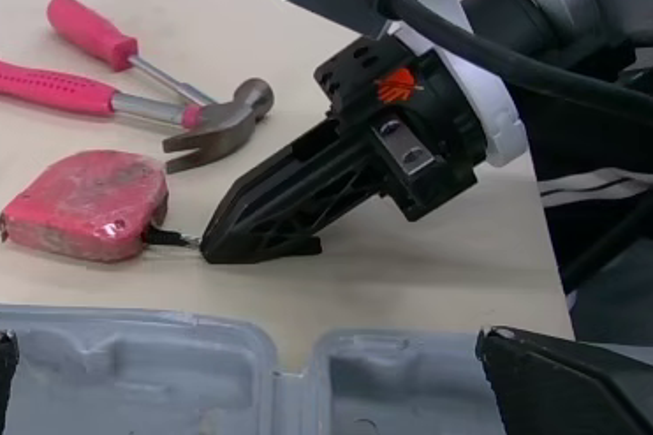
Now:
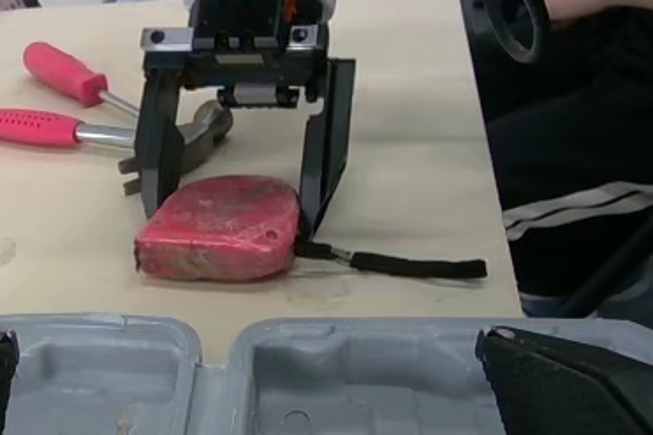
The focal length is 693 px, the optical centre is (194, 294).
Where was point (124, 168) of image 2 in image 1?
[168, 146]
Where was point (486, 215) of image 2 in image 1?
[531, 219]
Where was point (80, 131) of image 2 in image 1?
[115, 100]
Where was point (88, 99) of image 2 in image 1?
[118, 63]
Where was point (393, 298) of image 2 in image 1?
[451, 306]
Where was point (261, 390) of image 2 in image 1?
[334, 399]
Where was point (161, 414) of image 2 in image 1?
[239, 420]
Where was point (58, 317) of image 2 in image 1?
[127, 312]
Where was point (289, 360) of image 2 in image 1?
[362, 371]
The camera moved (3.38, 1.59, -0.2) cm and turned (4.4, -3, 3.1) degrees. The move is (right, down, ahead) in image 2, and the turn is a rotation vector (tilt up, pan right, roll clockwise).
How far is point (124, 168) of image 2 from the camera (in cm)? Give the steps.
Same point in image 1: (168, 146)
Lens distortion: small
Without the rotation = (168, 146) rotated by (-4.4, 3, -3.1) degrees = (198, 202)
Parallax in x = 198 − 124 = 74 px
Pixels from centre = 198 − 194 = 4 px
Depth = (focal length × move right − pixels from centre × move ahead) / parallax = (693 × 3.38 − 4 × (-0.2)) / 74 = (2342.34 − (-0.8)) / 74 = 2343.14 / 74 = 31.7 cm
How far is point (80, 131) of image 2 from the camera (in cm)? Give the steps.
Same point in image 1: (115, 100)
Lens distortion: small
Without the rotation = (115, 100) rotated by (-4.4, 3, -3.1) degrees = (144, 161)
Parallax in x = 144 − 80 = 64 px
Pixels from centre = 144 − 194 = -50 px
Depth = (focal length × move right − pixels from centre × move ahead) / parallax = (693 × 3.38 − (-50) × (-0.2)) / 64 = (2342.34 − 10) / 64 = 2332.34 / 64 = 36.4 cm
